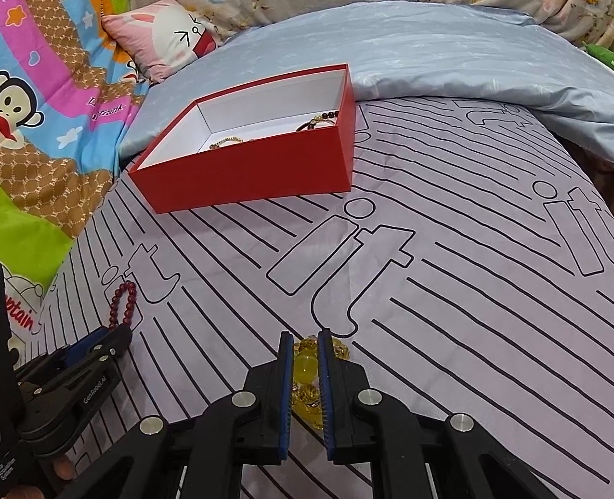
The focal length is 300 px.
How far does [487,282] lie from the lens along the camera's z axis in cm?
17.1

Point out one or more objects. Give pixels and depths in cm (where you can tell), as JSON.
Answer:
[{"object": "open red box", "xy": [255, 170], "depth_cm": 25.5}, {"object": "red bracelet", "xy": [114, 305]}, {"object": "pale blue quilt", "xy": [448, 55], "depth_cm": 39.1}, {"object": "yellow bracelet", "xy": [306, 363]}]

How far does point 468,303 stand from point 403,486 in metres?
0.15

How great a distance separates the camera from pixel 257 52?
0.63 metres

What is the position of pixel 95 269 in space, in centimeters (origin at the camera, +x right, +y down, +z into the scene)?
(-25.1, 2.0, 29.0)

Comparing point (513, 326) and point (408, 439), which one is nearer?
point (408, 439)

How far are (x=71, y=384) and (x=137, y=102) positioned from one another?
2.401 ft

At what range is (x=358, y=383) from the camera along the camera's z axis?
3.36 inches

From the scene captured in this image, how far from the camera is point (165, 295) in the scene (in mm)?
236

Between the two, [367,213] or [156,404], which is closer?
[156,404]

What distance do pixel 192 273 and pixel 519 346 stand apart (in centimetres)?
25.2

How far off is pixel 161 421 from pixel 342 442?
48 millimetres

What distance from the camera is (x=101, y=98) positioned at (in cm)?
57.5

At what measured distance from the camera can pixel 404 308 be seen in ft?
0.58

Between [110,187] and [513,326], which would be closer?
[513,326]

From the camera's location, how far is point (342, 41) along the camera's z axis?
0.54 m

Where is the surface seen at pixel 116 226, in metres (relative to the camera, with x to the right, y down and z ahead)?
(-0.250, -0.034, 0.335)

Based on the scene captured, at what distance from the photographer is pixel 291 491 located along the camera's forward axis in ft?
0.41
